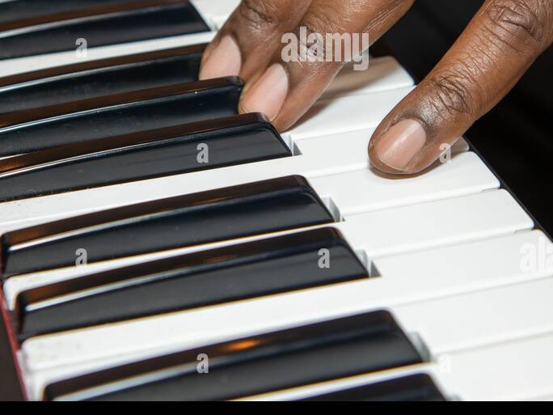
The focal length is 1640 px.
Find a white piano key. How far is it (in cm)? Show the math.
Position in the image: (289, 307)
Opposite edges: (24, 366), (550, 244)
Size in pixels = √((550 - 24)² + (366 - 244)²) = 540 px
True size ≈ 12.8 cm
Distance from the camera = focal length · true size / size in pixels = 1640 · 12.8 / 540 = 38.9 cm
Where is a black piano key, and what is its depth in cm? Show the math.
Position in the image: (252, 364)
Opposite edges: (44, 395), (410, 342)
Size in pixels = √((410 - 44)² + (395 - 342)²) = 370 px
True size ≈ 8.5 cm
Distance from the camera = focal length · true size / size in pixels = 1640 · 8.5 / 370 = 37.7 cm
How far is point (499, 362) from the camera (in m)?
0.377
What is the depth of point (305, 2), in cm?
45.0
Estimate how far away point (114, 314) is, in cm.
38.5
